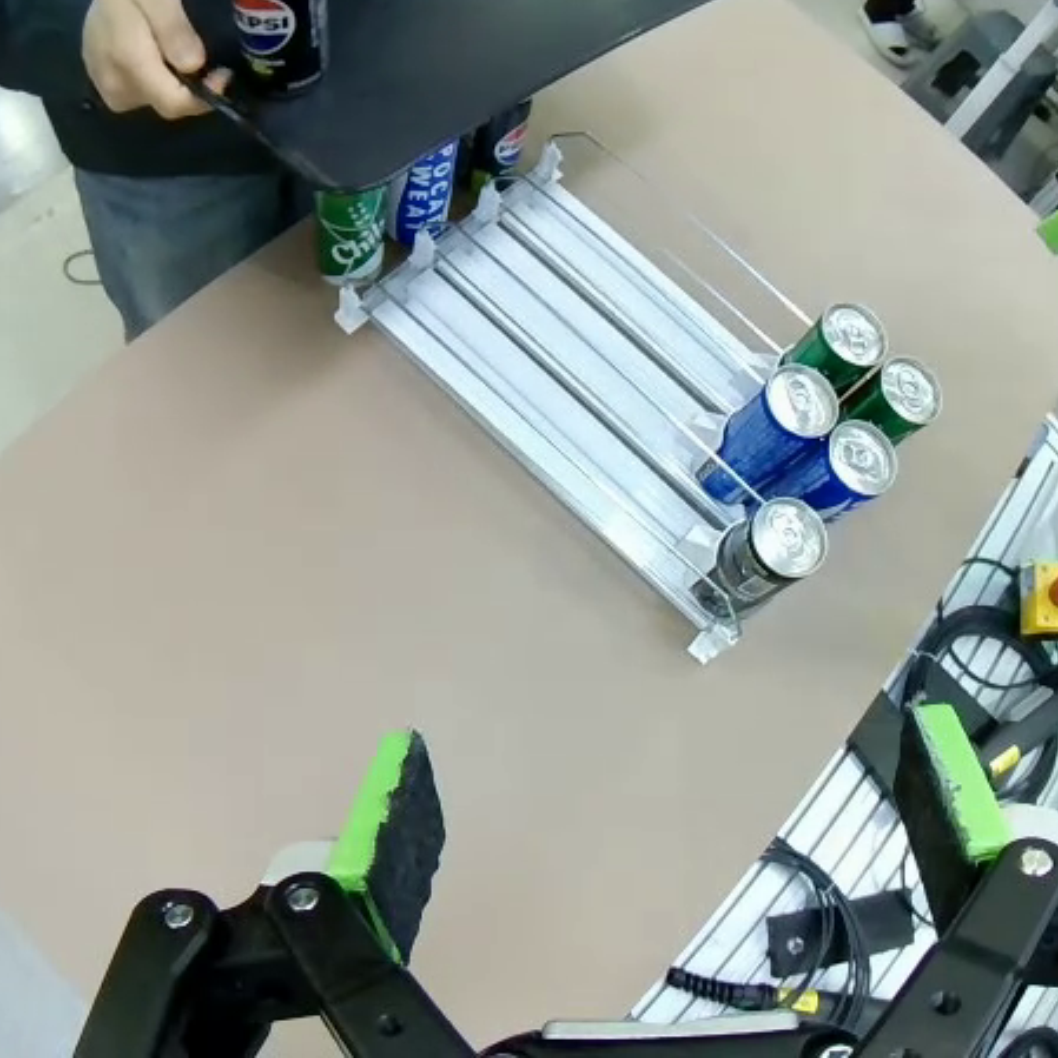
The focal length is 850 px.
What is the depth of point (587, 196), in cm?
72.2
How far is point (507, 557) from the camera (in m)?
0.599
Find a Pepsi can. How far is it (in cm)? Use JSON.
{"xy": [276, 22], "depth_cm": 38.3}
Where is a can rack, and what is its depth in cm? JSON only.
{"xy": [606, 368], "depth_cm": 66.3}
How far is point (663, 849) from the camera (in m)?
0.560
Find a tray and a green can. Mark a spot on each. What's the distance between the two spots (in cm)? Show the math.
Tray: pixel (453, 20), depth ≈ 48.0 cm
Green can: pixel (898, 397), depth ≈ 55.8 cm
Gap across the image ≈ 38.0 cm
Depth gap = 55.8 - 48.0 = 7.8 cm
Distance = √(gap across the image² + depth gap²) = √(38.0² + 7.8²) = 38.8 cm
